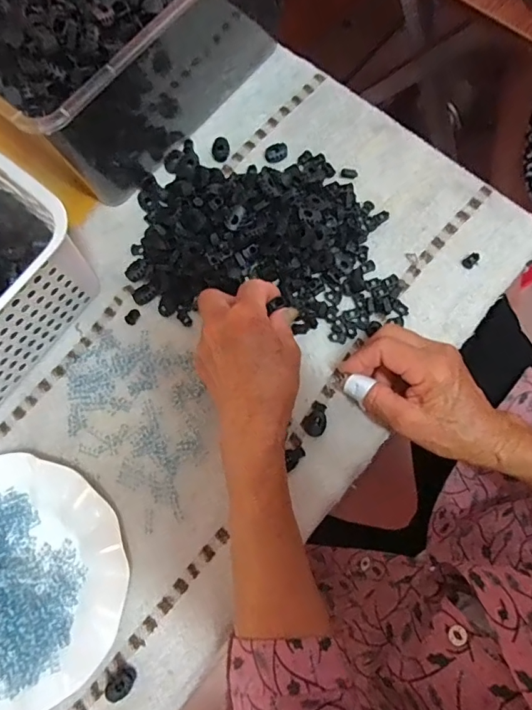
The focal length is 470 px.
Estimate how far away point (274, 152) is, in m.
0.455
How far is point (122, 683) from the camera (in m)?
0.354
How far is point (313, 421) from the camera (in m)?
0.398
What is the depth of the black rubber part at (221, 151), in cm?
46.1
